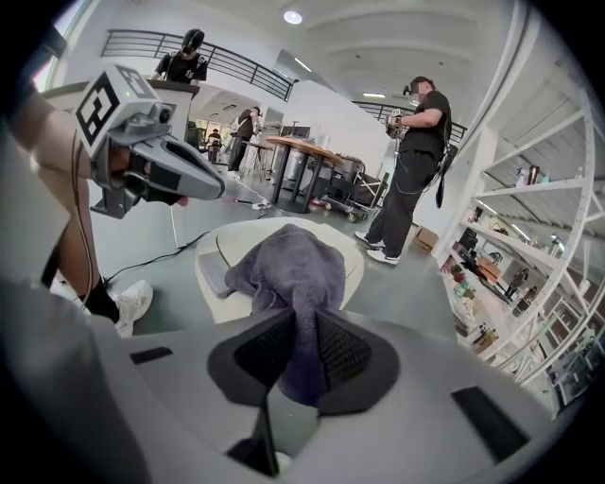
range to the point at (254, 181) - 274 cm
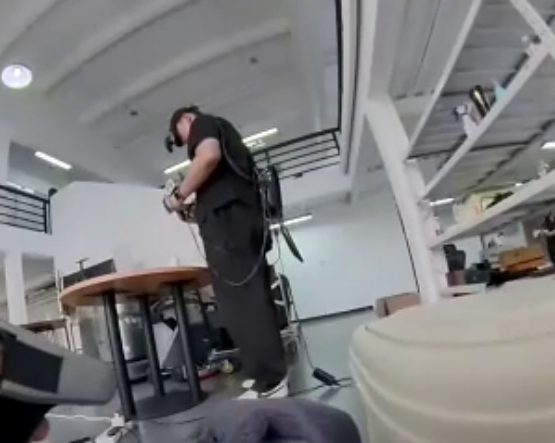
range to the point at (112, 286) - 121 cm
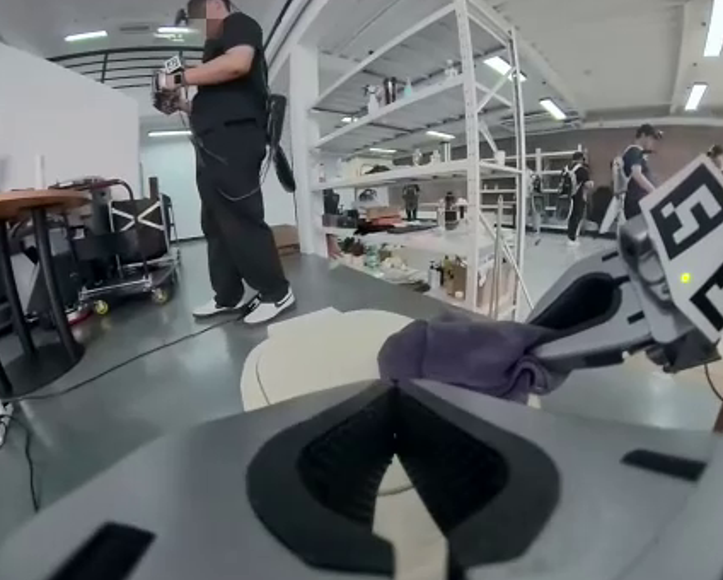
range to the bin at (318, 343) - 29 cm
